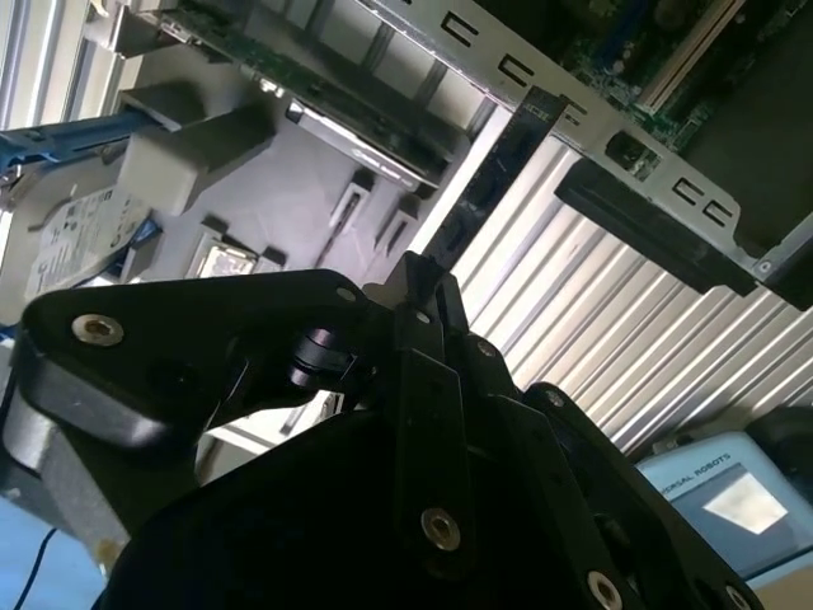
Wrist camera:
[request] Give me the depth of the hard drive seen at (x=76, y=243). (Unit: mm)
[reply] 276 millimetres
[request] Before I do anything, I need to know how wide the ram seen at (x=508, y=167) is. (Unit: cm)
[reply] 1.0 centimetres
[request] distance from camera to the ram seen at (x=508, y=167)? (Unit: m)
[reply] 0.140 metres
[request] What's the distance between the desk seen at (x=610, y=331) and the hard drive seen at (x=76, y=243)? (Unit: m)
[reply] 0.373 metres
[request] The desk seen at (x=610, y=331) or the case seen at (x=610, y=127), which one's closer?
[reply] the case
